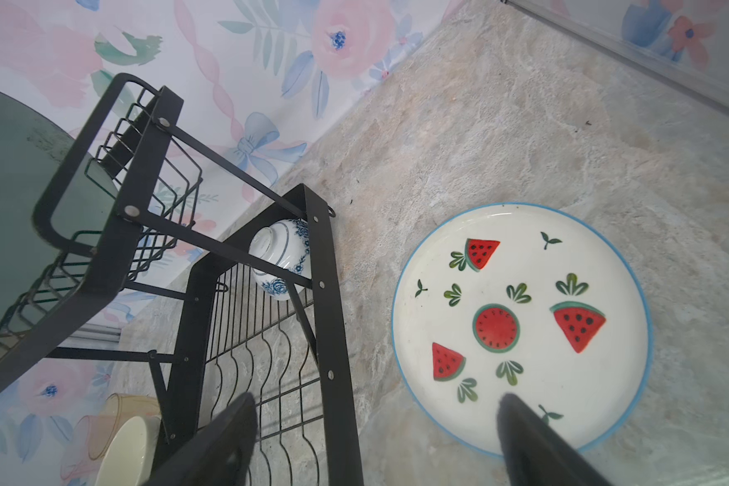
Q1. In which lateral direction, left or right, does the dish rack near (247,345) sit relative to the gripper?
1. left
2. right
A1. 1

Q2. Would a 12 cm advance of the TCP along its approach vector fall short of the dish rack near (247,345)?
1. No
2. Yes
A2. 2

